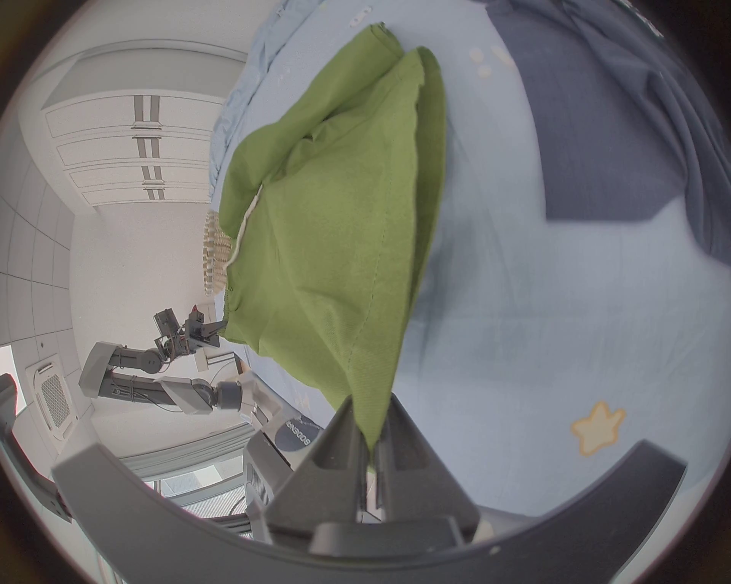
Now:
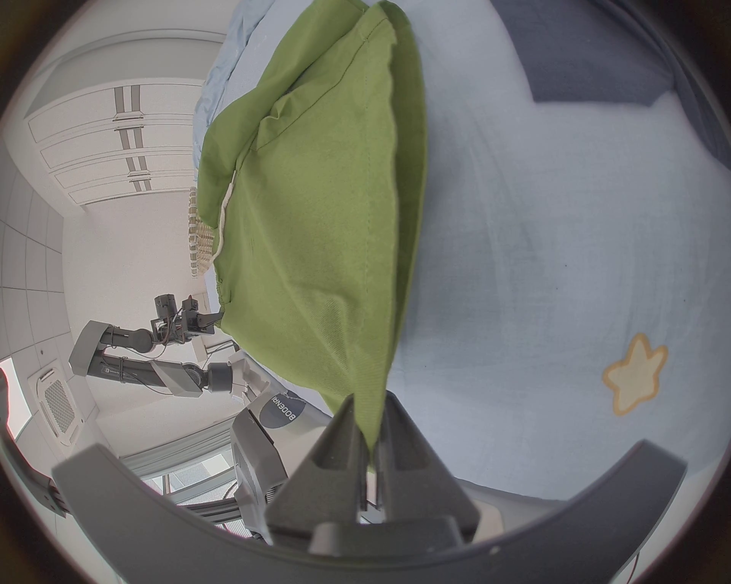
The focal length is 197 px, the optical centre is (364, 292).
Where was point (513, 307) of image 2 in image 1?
[504, 377]
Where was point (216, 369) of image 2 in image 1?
[226, 388]
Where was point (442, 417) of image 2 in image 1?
[446, 450]
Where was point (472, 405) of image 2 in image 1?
[470, 442]
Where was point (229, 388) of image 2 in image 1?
[237, 406]
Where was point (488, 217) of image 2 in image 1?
[492, 312]
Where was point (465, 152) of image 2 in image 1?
[480, 256]
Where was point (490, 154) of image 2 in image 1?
[501, 262]
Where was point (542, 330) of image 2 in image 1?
[523, 394]
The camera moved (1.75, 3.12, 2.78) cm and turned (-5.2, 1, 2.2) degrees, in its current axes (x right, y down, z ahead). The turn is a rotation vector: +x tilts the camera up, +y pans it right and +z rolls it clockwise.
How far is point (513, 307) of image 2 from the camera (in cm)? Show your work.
Match in image 1: (504, 377)
Lens distortion: too large to triangulate
Depth ≈ 7.2 cm
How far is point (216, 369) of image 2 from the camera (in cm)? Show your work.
Match in image 1: (226, 388)
Lens distortion: too large to triangulate
Depth ≈ 41.5 cm
